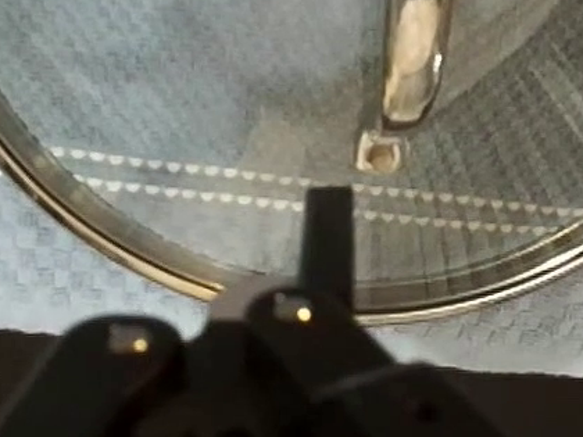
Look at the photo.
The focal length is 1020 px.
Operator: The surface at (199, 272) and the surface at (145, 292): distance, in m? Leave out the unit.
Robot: 0.025
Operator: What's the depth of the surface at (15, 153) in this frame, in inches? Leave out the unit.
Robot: 11.3
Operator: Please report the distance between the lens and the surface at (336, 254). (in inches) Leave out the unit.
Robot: 5.6
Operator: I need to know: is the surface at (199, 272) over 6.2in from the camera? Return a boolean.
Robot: True
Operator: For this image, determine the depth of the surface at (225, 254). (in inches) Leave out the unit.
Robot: 12.6
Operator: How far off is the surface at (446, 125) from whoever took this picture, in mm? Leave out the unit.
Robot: 298
